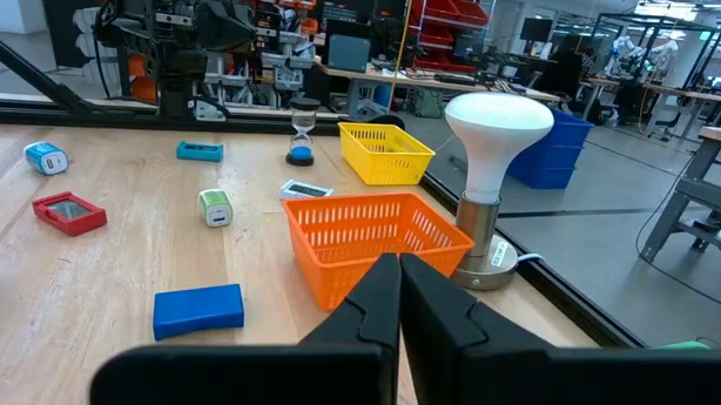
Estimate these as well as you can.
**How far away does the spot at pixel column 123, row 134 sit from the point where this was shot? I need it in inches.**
24.3 in.

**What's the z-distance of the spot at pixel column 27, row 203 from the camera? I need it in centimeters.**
39.2 cm.

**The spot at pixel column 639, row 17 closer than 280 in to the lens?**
Yes.

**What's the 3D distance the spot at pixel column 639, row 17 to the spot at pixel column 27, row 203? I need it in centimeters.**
549.5 cm.

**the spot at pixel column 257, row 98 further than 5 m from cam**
No.

